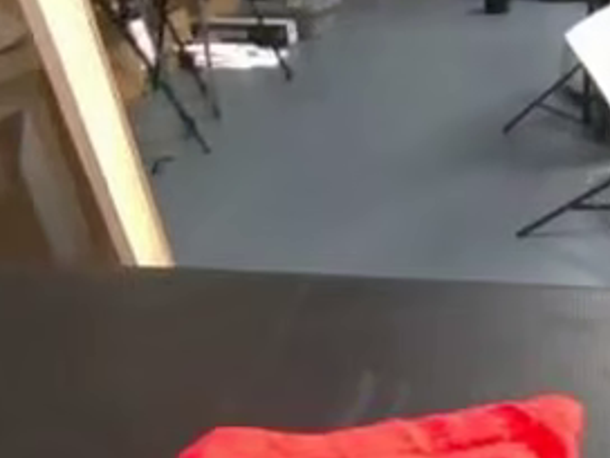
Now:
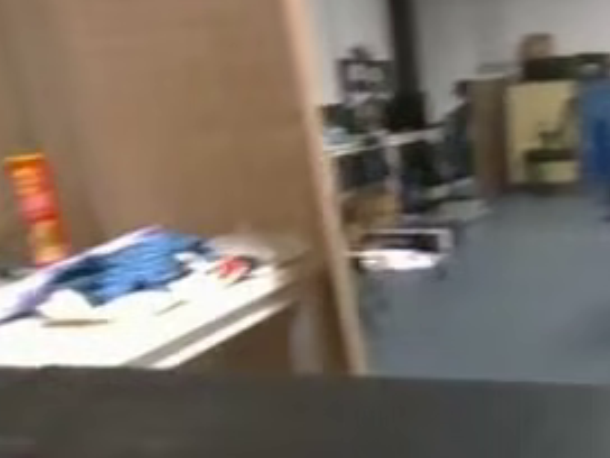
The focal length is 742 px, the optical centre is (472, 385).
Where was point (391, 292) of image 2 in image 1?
[225, 96]
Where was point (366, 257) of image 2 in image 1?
[197, 51]
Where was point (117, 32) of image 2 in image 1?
out of view
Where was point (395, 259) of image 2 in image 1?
[233, 55]
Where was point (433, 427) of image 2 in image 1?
[49, 376]
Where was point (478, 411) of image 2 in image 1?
[142, 339]
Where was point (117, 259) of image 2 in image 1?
out of view
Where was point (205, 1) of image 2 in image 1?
out of view
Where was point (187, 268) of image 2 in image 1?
out of view
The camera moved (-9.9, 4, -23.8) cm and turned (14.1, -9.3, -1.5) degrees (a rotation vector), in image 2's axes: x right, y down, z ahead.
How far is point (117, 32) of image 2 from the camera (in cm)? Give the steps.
In image 1: out of view, so can't triangulate
Estimated depth ~ 139.8 cm
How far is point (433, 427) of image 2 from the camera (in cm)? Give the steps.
In image 1: (49, 376)
Lens distortion: small
With the camera's turn undone = (49, 376) rotated by (-14.1, 9.3, 1.5) degrees = (186, 547)
Disparity in x = 186 - 433 = -247 px
Pixels from centre = 186 - 472 = -286 px
Depth = (focal length * move right - pixels from centre * move ahead) / disparity = (742 * (-9.9) - (-286) * (-23.8)) / (-247) = (-7345.8 - 6806.8) / (-247) = -14152.6 / (-247) = 57.3 cm
